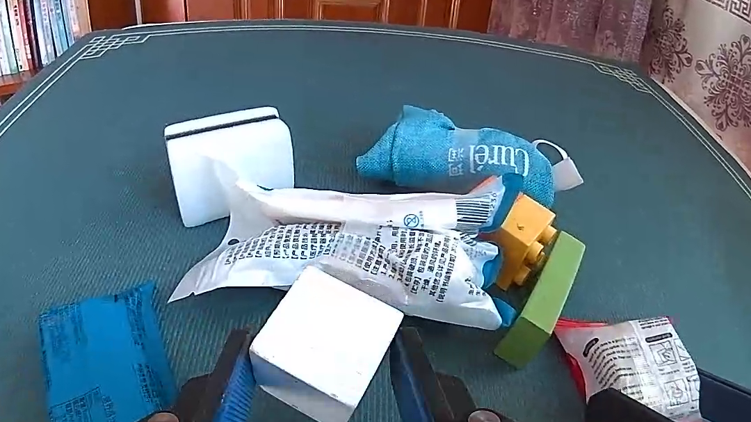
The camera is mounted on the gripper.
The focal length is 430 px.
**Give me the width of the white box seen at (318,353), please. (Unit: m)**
Approximately 0.029 metres.

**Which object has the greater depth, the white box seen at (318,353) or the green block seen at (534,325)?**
It's the green block.

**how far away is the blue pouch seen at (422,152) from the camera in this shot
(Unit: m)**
0.210 metres, roughly.

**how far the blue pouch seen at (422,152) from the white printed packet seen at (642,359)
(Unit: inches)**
Around 5.6 inches.

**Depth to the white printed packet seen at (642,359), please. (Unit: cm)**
Estimated at 12.8 centimetres.

